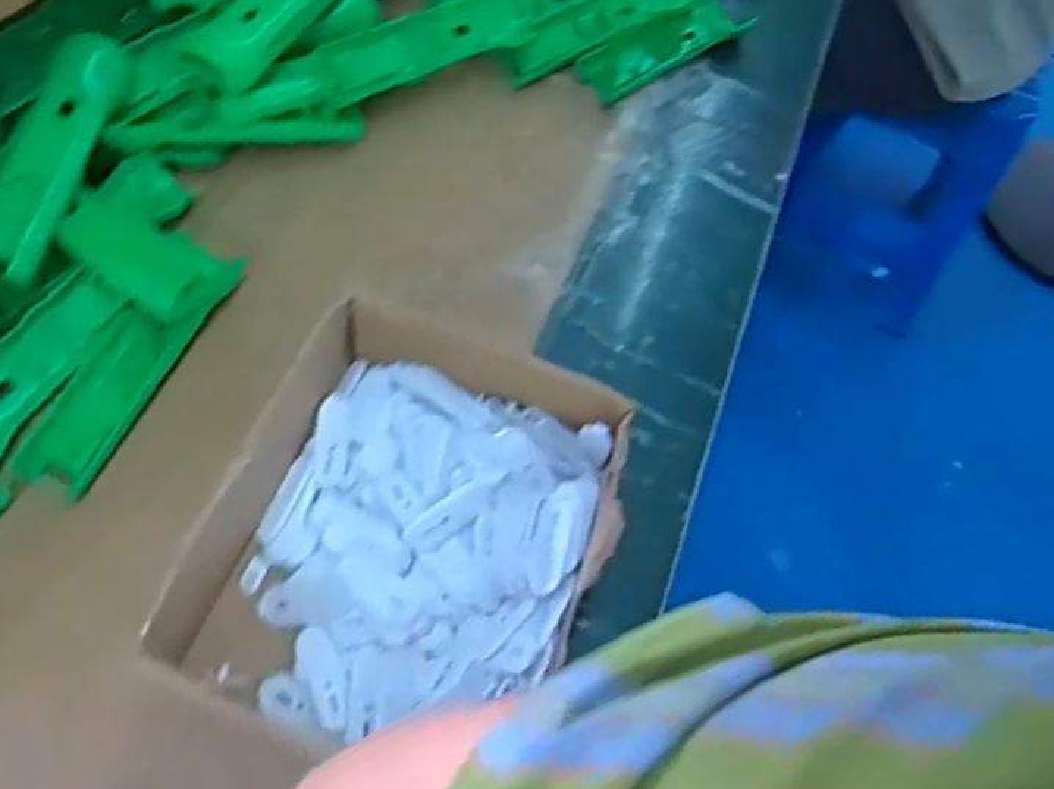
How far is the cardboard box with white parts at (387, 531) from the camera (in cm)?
44.1
